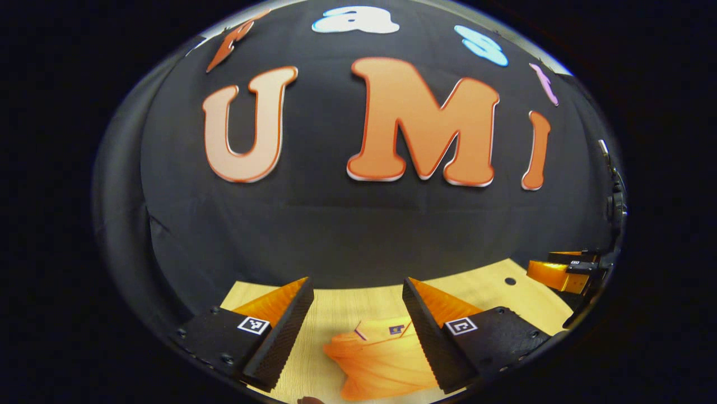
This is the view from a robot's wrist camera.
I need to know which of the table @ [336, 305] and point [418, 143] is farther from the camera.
The table @ [336, 305]
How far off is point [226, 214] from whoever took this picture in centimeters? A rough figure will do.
40 cm
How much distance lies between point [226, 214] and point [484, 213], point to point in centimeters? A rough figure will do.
74 cm
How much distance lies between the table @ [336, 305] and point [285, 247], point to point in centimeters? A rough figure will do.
25 cm
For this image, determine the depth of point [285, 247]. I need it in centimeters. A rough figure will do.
44 cm
